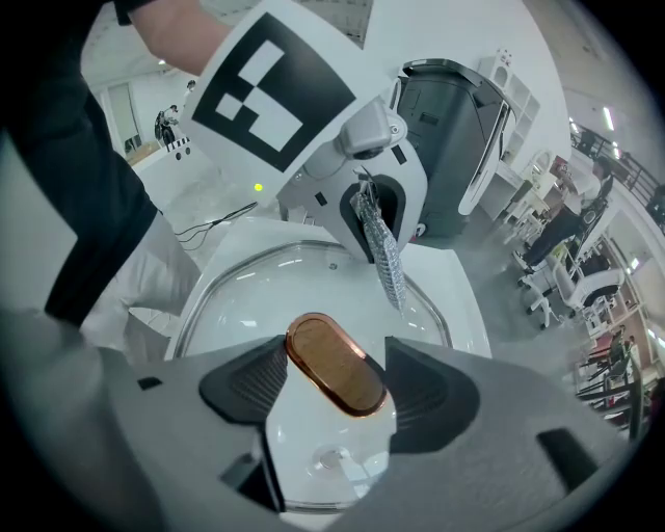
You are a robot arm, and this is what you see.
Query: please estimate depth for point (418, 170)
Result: 11.4 centimeters.
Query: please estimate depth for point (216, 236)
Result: 128.7 centimeters.
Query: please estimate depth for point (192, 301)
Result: 14.9 centimeters.
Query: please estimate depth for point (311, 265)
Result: 21.0 centimeters.
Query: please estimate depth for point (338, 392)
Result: 7.0 centimeters.
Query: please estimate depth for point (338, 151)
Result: 9.9 centimeters.
